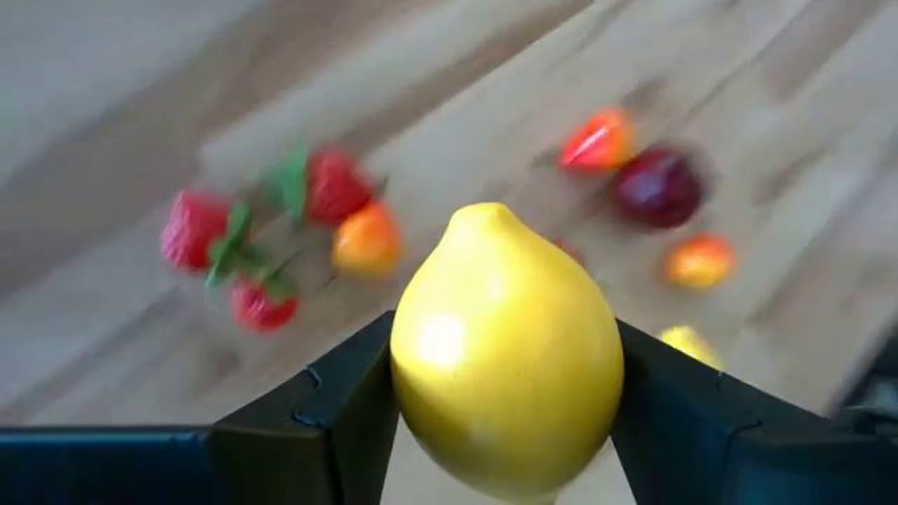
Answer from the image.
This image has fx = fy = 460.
Input: What's the minimum gripper opening that fits around the orange fruit in cm? Round it. Answer in JSON.
Output: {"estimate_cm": 3}
Input: Find the distance between the yellow lemon located at x=507, y=348 and the orange fruit located at x=368, y=240. In cm, please. Round it. Answer in JSON.
Output: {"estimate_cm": 13}
Input: The orange fruit — depth in cm? Round it. Answer in JSON.
Output: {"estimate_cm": 19}
Input: What's the distance to the yellow lemon from the camera position in cm? Round it. Answer in JSON.
Output: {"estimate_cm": 7}
